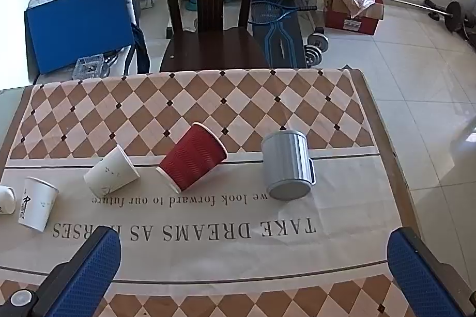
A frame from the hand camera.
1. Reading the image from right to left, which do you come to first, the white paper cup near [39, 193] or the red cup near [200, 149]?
the red cup
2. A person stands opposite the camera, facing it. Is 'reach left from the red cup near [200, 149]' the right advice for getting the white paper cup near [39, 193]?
no
